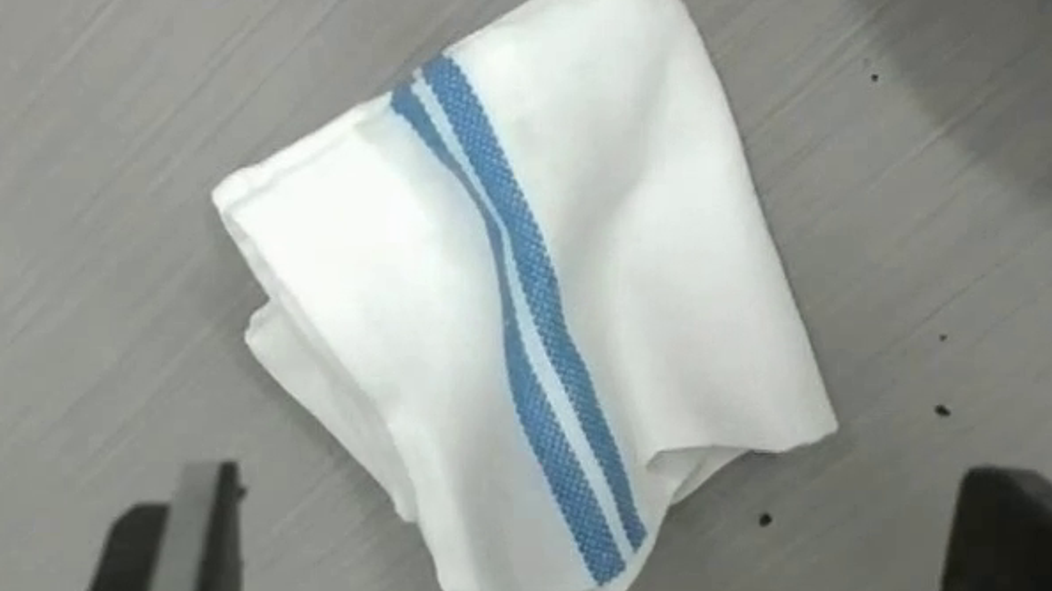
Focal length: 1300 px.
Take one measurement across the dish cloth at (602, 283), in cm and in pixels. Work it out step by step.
True span ≈ 14.4 cm
Edge pixels: (336, 438), (754, 195)
Apparent span = √((754 − 336)² + (438 − 195)²) = 484 px
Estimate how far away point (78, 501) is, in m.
0.435
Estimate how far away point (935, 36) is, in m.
0.362
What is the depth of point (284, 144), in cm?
38.1
